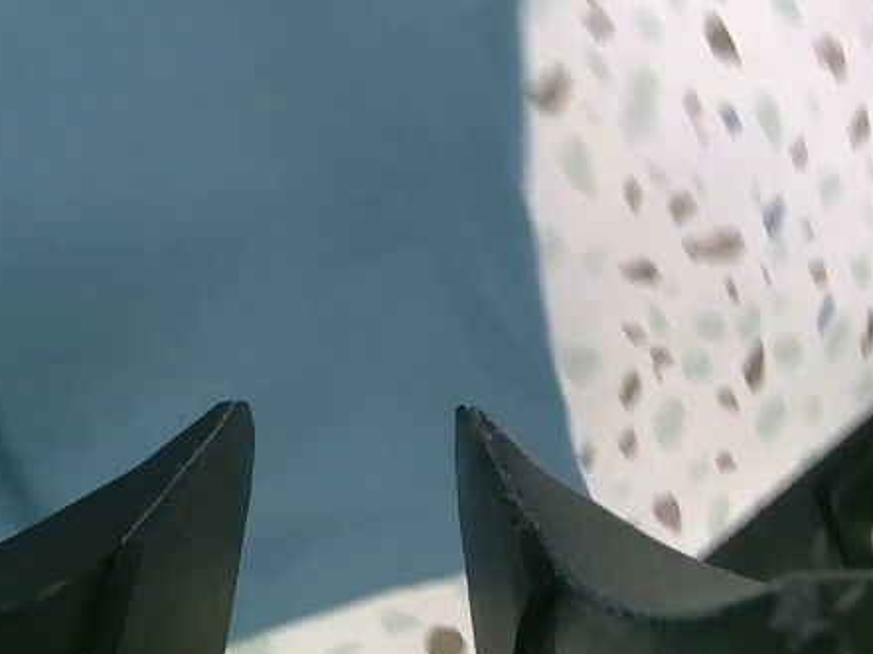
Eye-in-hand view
Horizontally speaking, is the teal cloth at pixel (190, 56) right of the tool tip? No.
From the tips of the fingers, how far forward along the approach axis is the teal cloth? 12.3 centimeters.
